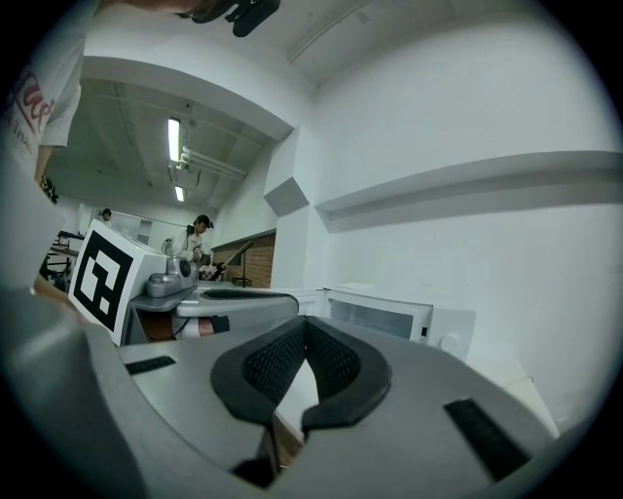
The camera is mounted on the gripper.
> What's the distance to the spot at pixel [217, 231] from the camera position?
432.9cm.
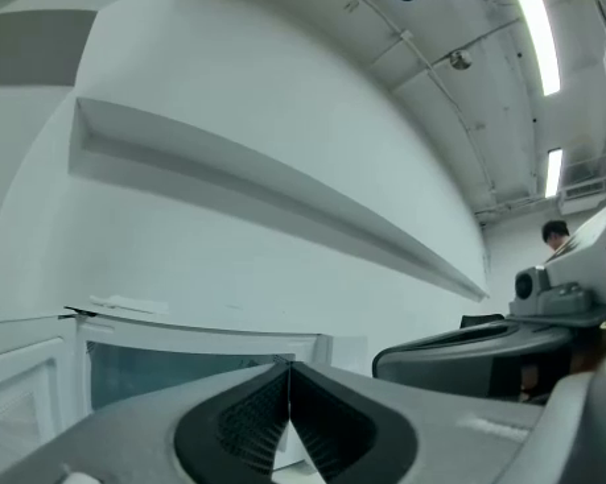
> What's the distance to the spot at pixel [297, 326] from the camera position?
68.0cm.
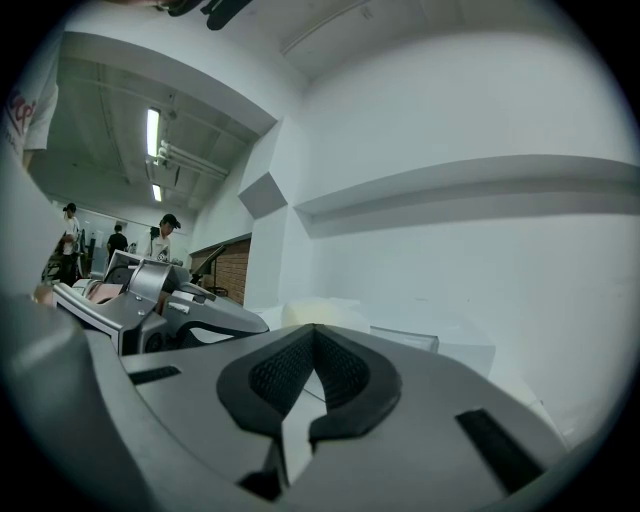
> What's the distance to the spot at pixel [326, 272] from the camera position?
80.0cm.
